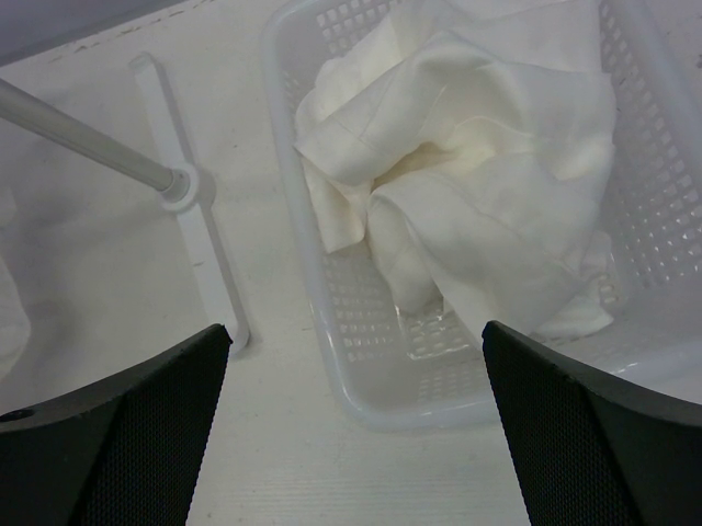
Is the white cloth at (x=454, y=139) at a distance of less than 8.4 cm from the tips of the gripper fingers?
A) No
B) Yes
A)
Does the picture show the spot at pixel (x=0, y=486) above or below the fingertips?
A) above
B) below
B)
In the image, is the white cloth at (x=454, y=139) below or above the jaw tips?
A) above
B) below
A)
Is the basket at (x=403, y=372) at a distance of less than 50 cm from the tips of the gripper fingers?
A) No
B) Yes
B)
